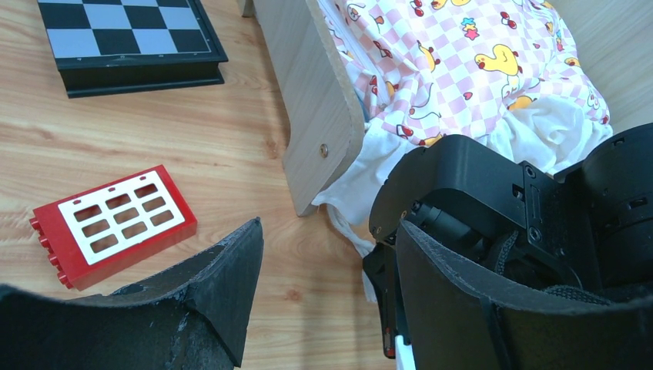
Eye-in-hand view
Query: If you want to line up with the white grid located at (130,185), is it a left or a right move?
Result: left
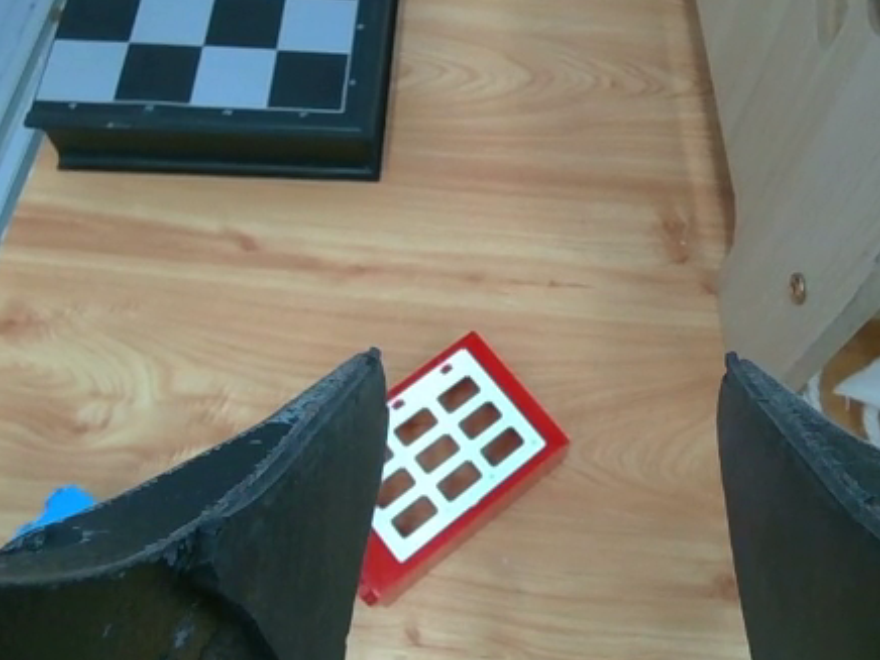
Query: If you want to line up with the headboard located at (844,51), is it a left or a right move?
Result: right
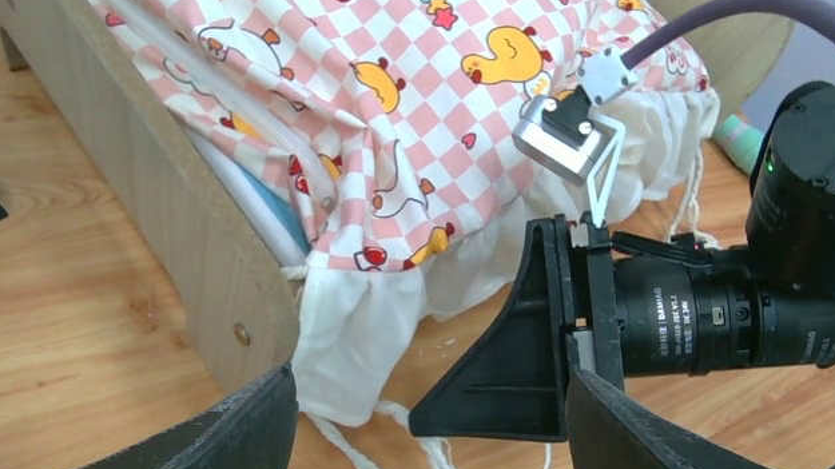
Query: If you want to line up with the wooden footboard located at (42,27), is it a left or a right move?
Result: left
